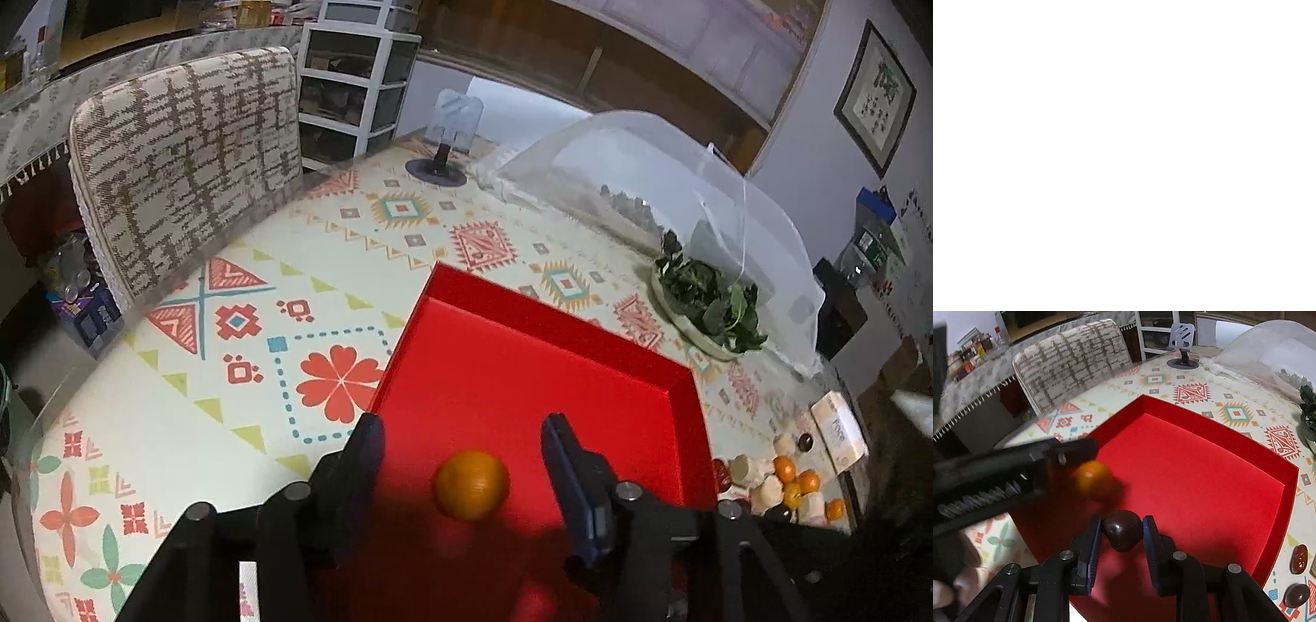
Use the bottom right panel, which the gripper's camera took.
The dark round fruit at (1123, 529) is how far from the camera?
10.9 cm
Of the mandarin at (1093, 478) and pixel (1009, 392), which is a longer way from the camera?
pixel (1009, 392)
Is the separation between pixel (971, 529) and the camera under 10 cm?
no
Checking: how far is the mandarin at (1093, 478) from the dark round fruit at (1123, 529)?
6.4 cm
the depth at pixel (1111, 350)?
56.5 cm
From where the camera sits, does pixel (1068, 487) lie nearer than pixel (1249, 500)?
no
